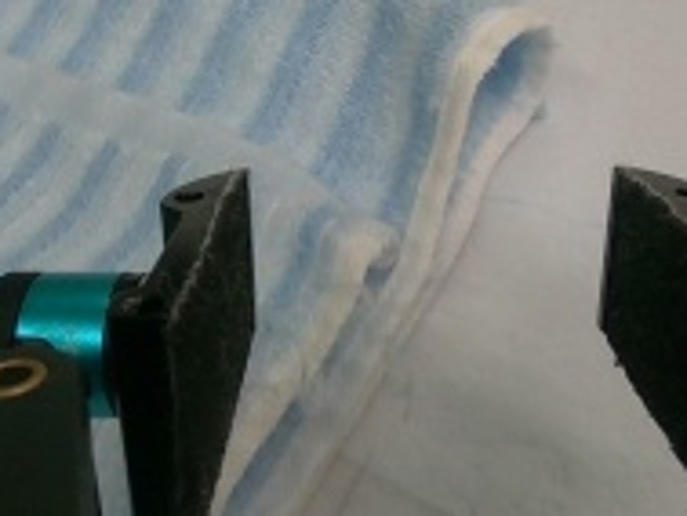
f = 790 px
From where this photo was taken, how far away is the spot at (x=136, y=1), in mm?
~194 mm
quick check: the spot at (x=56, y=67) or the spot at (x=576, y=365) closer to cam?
the spot at (x=576, y=365)
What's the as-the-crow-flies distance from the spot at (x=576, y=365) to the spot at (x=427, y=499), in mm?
~35 mm
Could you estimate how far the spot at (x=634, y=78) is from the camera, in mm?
~168 mm
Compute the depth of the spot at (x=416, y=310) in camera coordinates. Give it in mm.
~151 mm
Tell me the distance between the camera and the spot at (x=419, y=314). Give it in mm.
~150 mm
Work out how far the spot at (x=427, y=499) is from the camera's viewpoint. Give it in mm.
~134 mm
